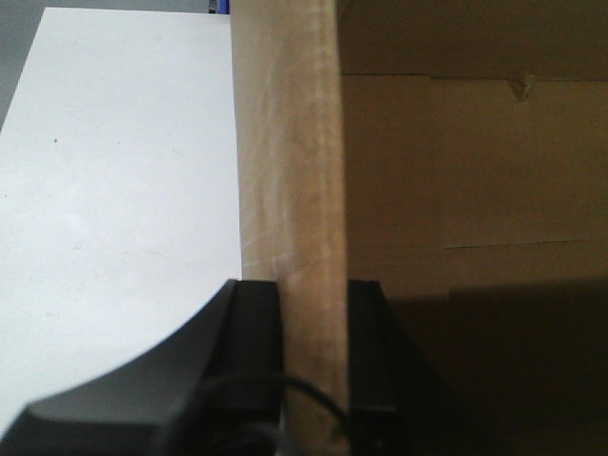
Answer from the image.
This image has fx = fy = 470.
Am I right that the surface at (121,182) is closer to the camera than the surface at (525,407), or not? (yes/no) No
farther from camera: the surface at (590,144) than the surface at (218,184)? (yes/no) No
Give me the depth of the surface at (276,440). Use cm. 7.0
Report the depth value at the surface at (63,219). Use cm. 51.0
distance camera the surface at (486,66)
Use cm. 35.7
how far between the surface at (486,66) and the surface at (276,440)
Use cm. 35.2
